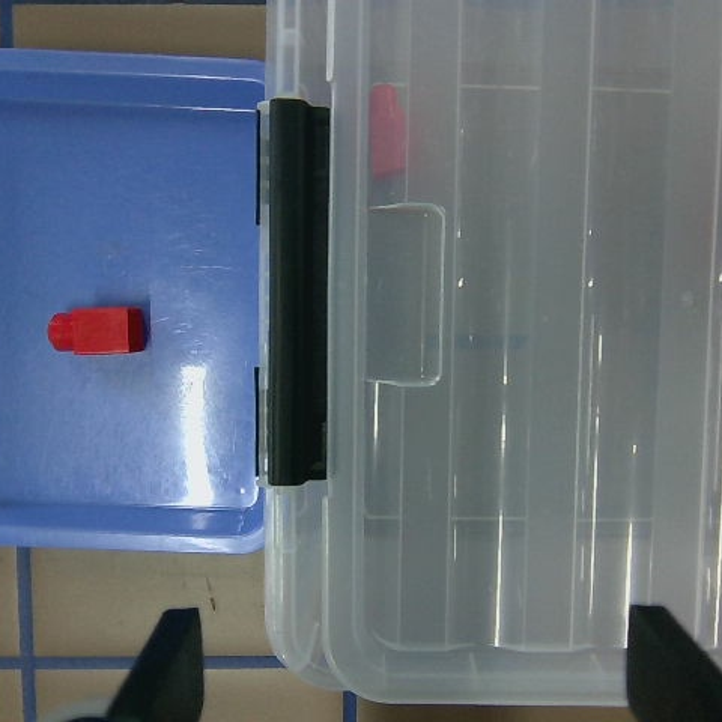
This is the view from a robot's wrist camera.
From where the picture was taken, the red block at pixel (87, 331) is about 462 millimeters away.
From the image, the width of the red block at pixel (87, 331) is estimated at 30 millimeters.
